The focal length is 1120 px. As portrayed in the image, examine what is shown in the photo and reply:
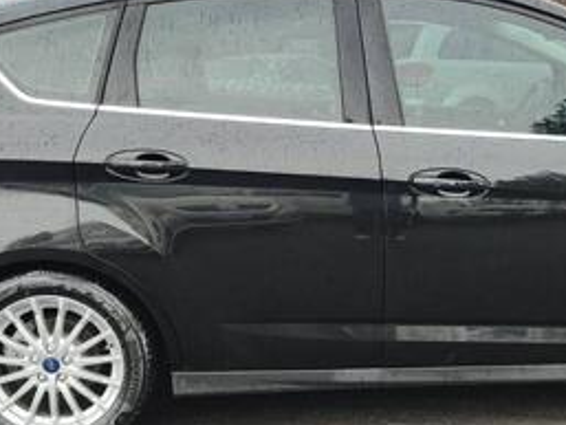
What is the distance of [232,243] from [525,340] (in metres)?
1.16

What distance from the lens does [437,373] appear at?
166 inches

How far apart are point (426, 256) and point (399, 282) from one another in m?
0.14

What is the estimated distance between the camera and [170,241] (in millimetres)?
4151

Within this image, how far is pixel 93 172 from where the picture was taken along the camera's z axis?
4.16 m

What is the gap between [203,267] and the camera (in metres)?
4.17

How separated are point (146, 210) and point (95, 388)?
2.38 ft

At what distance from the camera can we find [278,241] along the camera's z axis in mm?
4138

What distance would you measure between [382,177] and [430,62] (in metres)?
0.49

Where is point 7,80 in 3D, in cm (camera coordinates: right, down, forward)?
(-100, -48, 432)

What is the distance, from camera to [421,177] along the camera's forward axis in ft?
13.4

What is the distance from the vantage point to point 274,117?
418 cm

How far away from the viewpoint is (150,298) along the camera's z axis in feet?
13.8

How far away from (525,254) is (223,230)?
1114mm

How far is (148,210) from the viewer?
4156 millimetres

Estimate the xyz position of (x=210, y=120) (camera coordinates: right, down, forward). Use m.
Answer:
(-0.26, -0.33, 4.19)

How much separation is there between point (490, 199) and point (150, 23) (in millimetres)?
1421

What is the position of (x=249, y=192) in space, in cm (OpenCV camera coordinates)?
(-12, -7, 413)
